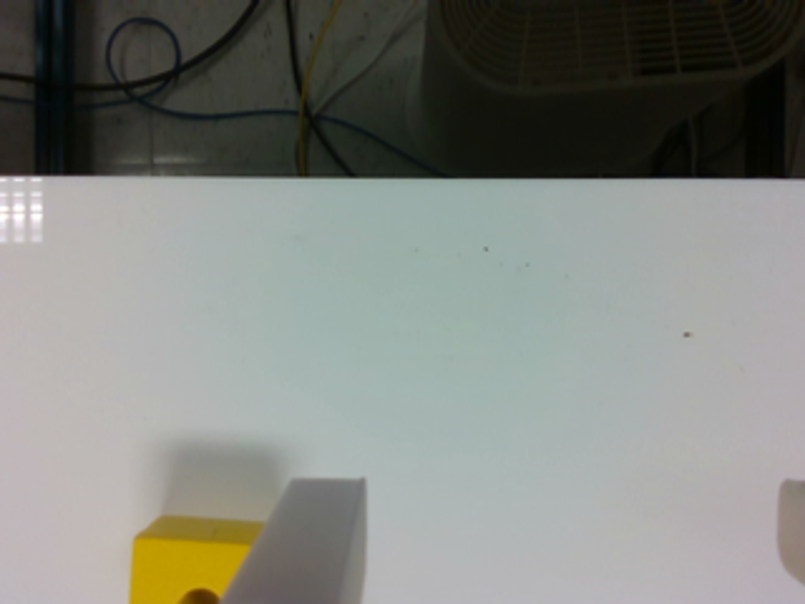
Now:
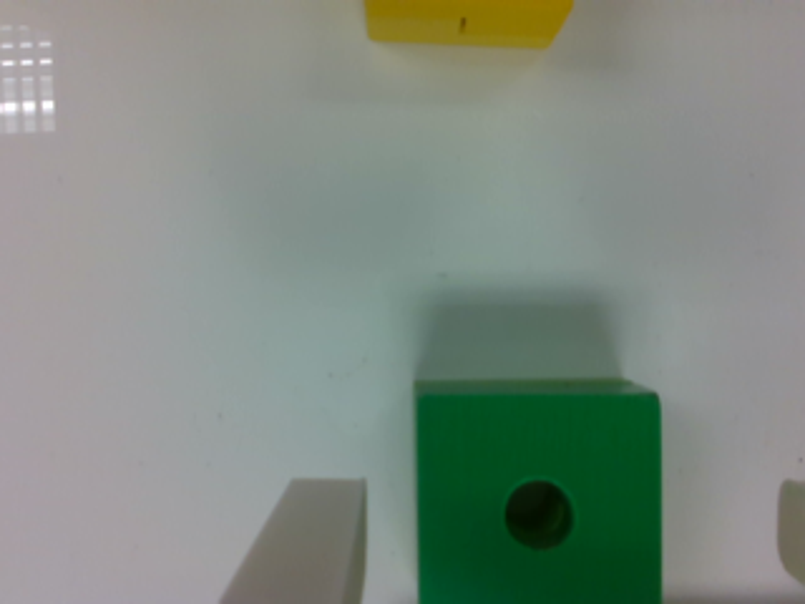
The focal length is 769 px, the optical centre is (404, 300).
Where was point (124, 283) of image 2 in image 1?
out of view
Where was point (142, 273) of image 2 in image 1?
out of view
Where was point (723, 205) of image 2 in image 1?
out of view
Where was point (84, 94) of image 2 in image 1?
out of view
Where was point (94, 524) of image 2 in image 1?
out of view
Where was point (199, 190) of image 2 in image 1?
out of view
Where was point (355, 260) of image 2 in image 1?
out of view
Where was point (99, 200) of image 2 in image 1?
out of view
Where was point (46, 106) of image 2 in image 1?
out of view
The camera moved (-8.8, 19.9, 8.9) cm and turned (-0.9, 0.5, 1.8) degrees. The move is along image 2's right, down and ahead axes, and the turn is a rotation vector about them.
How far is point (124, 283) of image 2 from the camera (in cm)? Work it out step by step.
Match in image 1: out of view, so can't triangulate
Depth by eye ≈ 19.7 cm
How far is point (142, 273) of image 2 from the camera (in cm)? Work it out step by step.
Match in image 1: out of view, so can't triangulate
Depth by eye ≈ 19.8 cm
